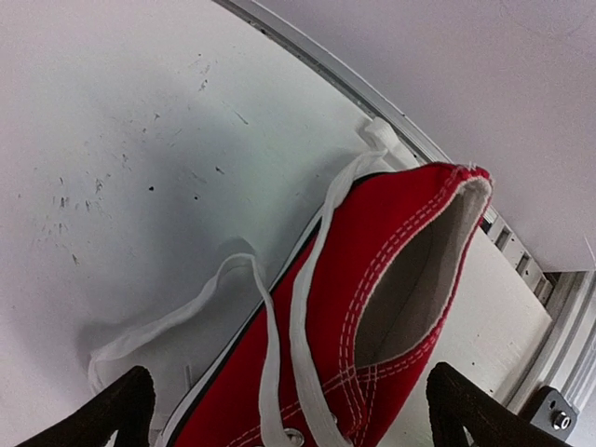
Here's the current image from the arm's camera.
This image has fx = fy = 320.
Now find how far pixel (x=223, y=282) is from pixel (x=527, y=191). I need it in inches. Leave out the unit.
7
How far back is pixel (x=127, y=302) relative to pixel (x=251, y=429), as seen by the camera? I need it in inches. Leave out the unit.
2
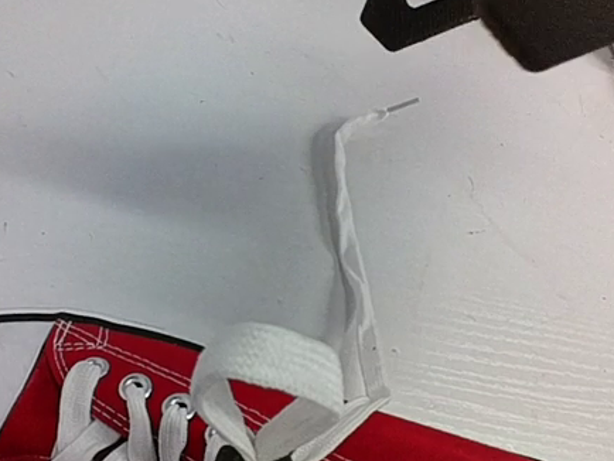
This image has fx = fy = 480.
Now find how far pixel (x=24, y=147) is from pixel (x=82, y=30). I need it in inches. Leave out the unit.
5
